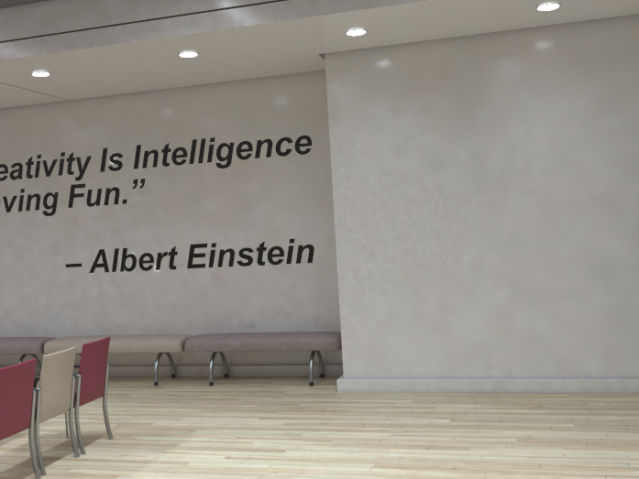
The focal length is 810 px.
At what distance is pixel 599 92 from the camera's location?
7.83m

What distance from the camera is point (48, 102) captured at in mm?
10065

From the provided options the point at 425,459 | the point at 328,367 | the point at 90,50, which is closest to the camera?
the point at 425,459

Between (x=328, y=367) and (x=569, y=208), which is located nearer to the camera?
(x=569, y=208)

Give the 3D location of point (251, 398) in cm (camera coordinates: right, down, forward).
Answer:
(-70, 163, 831)

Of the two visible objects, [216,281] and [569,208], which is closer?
[569,208]

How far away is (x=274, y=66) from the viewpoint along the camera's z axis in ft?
29.1

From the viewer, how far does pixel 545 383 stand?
7958mm

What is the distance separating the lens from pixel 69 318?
10198mm

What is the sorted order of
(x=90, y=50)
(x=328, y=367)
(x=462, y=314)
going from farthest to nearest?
(x=328, y=367) > (x=462, y=314) > (x=90, y=50)

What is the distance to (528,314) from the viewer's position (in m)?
8.03

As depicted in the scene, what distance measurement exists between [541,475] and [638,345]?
2.86 meters

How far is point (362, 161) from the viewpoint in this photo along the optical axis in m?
8.38

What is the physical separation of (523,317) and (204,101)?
444cm

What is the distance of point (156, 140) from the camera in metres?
9.84

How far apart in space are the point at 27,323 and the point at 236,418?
166 inches

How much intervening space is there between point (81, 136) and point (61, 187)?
0.70 m

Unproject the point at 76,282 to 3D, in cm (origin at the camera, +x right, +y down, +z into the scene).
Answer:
(-309, 55, 1016)

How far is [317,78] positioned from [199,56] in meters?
1.72

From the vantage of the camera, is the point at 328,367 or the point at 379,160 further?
the point at 328,367

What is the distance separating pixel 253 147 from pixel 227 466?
453cm

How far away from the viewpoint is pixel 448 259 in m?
8.20

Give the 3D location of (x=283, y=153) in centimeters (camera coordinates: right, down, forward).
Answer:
(-42, -100, 946)
